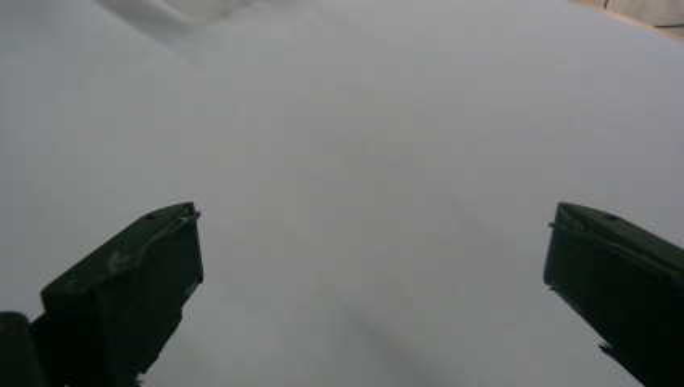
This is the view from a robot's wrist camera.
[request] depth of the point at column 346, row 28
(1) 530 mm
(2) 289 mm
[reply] 2
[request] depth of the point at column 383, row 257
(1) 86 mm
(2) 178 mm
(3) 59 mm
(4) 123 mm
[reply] 2
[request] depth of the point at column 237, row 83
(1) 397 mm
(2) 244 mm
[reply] 2
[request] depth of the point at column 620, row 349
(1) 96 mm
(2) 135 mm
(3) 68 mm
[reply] 3
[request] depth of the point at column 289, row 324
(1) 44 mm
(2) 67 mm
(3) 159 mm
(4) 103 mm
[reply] 3
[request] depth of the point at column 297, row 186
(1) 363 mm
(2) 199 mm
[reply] 2
